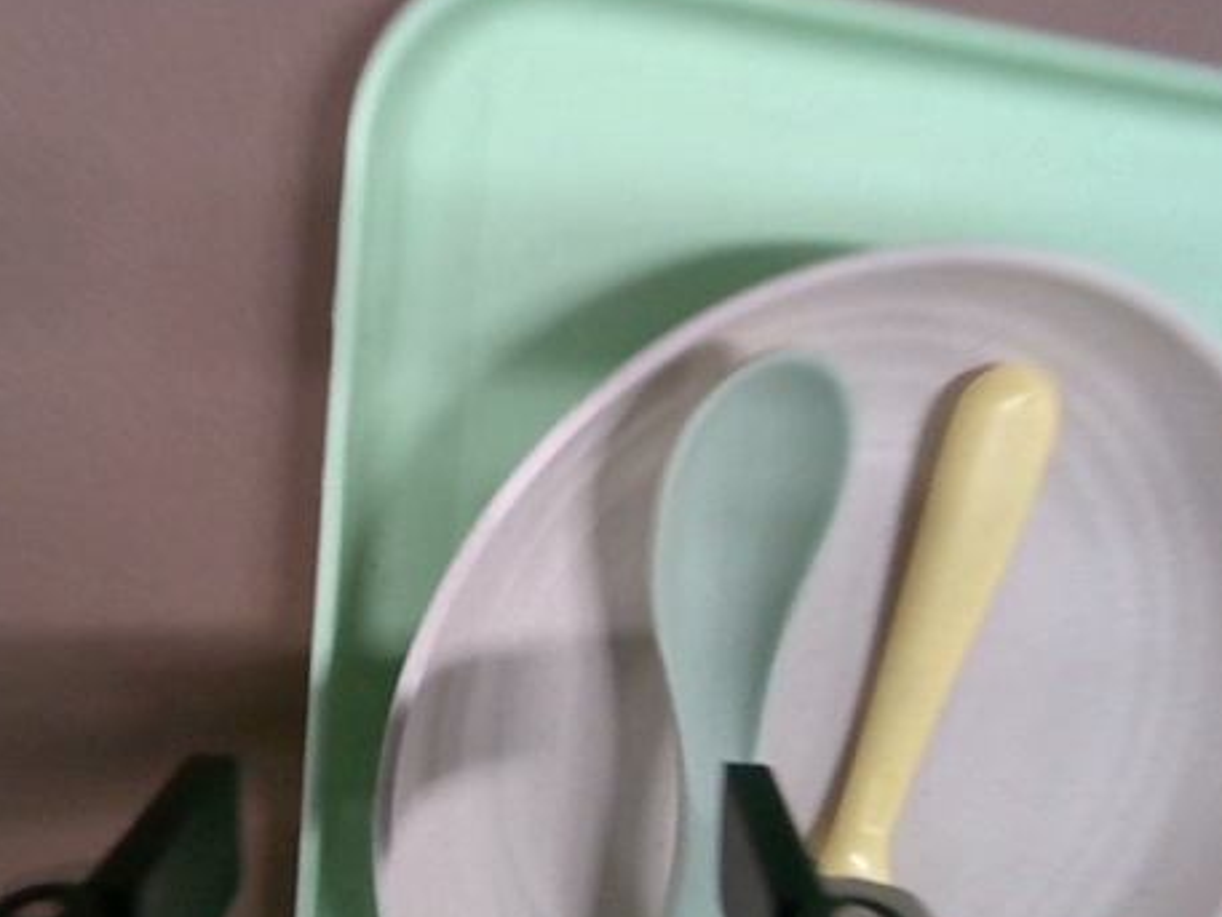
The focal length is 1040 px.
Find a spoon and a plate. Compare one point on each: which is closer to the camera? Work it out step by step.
Spoon: at (1001, 429), depth ≈ 19.7 cm
Plate: at (1103, 781), depth ≈ 23.2 cm
Compare the depths: 19.7 < 23.2
Answer: spoon
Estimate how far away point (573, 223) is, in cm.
17.7
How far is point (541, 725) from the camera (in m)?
0.19
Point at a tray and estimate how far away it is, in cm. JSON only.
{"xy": [602, 135], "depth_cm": 17.5}
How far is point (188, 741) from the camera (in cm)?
18.5
